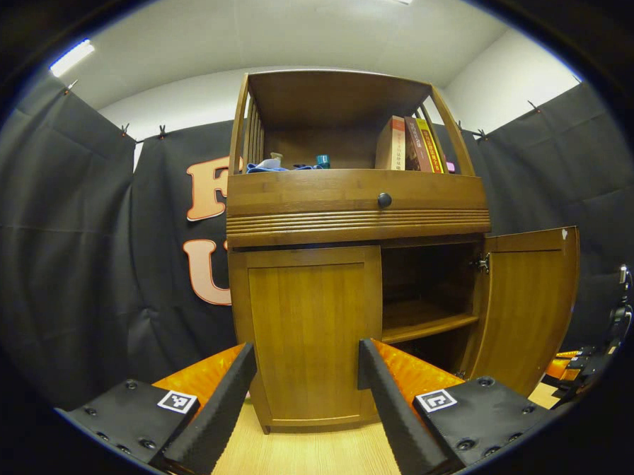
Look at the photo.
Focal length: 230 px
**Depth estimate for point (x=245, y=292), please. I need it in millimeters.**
It's 382 mm away.

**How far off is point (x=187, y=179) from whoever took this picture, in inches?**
Roughly 35.1 in.

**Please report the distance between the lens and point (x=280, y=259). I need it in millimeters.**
390 mm, roughly.

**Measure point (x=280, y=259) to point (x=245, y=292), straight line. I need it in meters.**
Around 0.094 m.

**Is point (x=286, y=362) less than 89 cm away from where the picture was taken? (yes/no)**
Yes

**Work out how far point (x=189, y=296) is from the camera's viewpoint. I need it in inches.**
Around 33.6 in.

